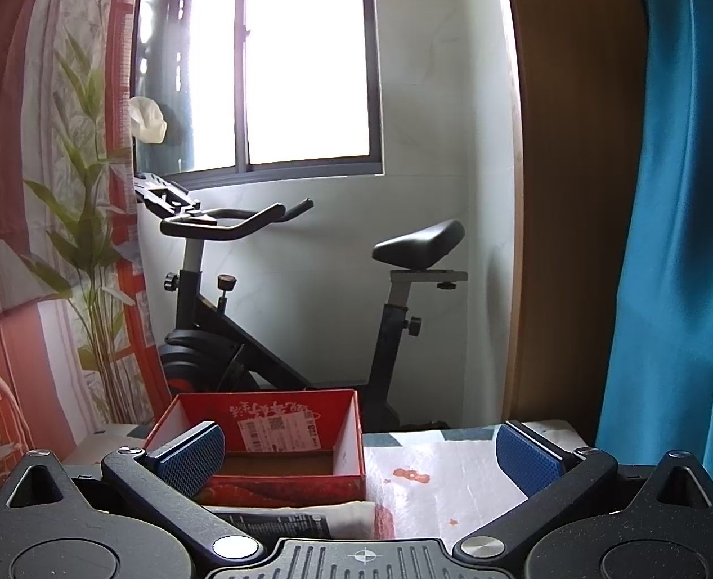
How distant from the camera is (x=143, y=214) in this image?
4.349ft

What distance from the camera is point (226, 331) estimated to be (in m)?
1.14

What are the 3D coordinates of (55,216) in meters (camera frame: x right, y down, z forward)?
(-0.583, -0.154, 0.655)

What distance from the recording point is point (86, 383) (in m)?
0.74

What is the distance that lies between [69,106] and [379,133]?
1.01 metres

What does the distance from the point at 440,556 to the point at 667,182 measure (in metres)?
0.52

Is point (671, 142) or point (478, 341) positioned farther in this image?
point (478, 341)

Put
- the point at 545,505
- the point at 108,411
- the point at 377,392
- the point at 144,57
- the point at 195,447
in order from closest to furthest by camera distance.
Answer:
the point at 545,505, the point at 195,447, the point at 108,411, the point at 377,392, the point at 144,57

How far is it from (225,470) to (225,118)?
1.27 meters

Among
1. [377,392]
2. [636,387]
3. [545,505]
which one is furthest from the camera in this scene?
[377,392]

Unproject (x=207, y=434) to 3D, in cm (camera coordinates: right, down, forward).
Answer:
(-4.5, 4.3, 11.5)

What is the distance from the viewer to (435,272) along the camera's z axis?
1.07 meters

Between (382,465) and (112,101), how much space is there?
98.8 centimetres

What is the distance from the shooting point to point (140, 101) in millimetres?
1306

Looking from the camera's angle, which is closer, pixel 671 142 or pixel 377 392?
pixel 671 142

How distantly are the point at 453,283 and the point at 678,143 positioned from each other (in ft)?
2.45

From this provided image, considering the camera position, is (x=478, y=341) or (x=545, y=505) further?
(x=478, y=341)

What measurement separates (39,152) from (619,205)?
109.2 centimetres

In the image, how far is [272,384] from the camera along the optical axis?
1.17 metres

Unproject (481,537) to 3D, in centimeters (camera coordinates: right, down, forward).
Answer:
(2.1, 4.0, 5.8)

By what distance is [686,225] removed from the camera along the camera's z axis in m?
0.34

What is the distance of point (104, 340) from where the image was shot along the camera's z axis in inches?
32.06

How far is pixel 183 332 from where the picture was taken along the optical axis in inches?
44.99
